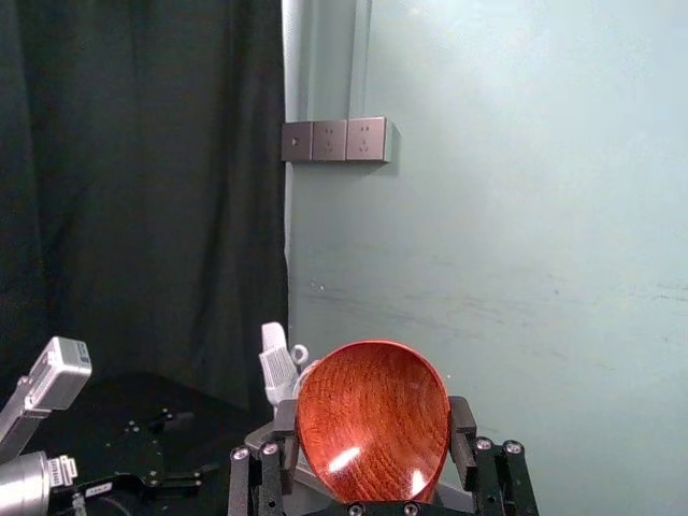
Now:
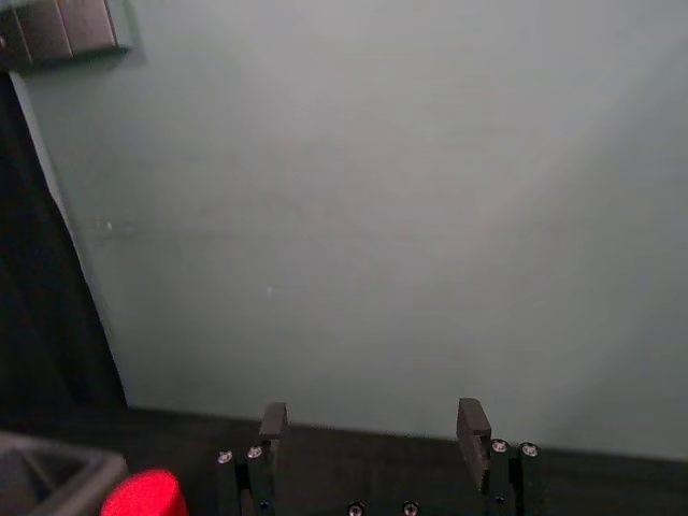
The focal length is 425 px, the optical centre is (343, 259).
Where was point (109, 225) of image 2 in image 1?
[321, 287]
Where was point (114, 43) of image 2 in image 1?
[381, 159]
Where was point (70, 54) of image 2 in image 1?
[343, 160]
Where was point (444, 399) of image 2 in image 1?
out of view
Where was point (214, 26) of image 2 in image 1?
[463, 160]
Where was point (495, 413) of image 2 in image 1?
out of view
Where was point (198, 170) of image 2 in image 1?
[414, 263]
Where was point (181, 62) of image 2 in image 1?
[426, 180]
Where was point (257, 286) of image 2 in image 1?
[438, 370]
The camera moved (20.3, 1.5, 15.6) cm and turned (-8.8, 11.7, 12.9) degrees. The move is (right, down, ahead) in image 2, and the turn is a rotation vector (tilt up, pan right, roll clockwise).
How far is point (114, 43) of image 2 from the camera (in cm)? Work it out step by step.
Match in image 1: (381, 159)
Lens distortion: small
Corrected for the turn = (381, 159) rotated by (8.8, -11.7, -12.9) degrees = (262, 90)
Shift in x = 262 - 114 = 148 px
Pixels from centre = 262 - 343 = -81 px
Depth = (focal length * move right - pixels from centre * move ahead) / shift = (425 * 20.3 - (-81) * 15.6) / 148 = (8627.5 - (-1263.6)) / 148 = 9891.1 / 148 = 66.8 cm
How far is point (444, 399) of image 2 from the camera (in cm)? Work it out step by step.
Match in image 1: out of view, so can't triangulate
Depth ~ 75.5 cm
